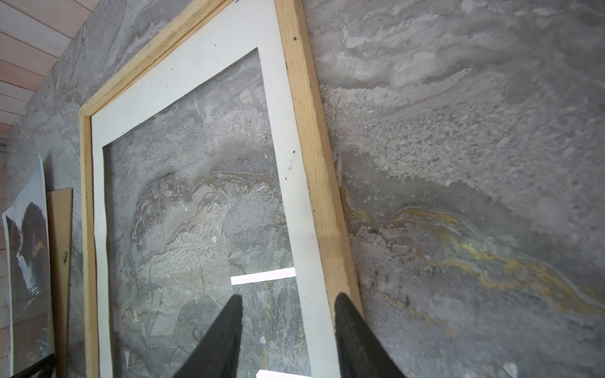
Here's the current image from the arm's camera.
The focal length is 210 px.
Query: Straight-line distance, the surface at <211, 148> to the surface at <133, 288>? A rough figure will do. Reply in plain English.
Result: Best guess: 19 cm.
Query: The surface at <288, 327> is how far from the camera? A rough figure will do. Reply in plain English.
Result: Approximately 15 cm.
Query: does the surface at <211, 148> sit closer to the lens than the surface at <527, 233> does
Reply YES or NO.
Result: NO.
Query: From where this photo was taken, how far away is the surface at <133, 288>? A rough figure will do. Reply in plain English.
Result: Its depth is about 25 cm.
Query: What's the camera depth reading for the surface at <306, 120>? A rough figure will do. Reply in plain English.
Result: 13 cm or so.
Query: What's the depth of the surface at <87, 122> in this frame? A rough figure will do. Reply in plain English.
Result: Its depth is about 32 cm.
Query: Checking: how far is the surface at <171, 327> from my camera right now? A rough figure will do. Reply in plain English.
Result: About 21 cm from the camera.
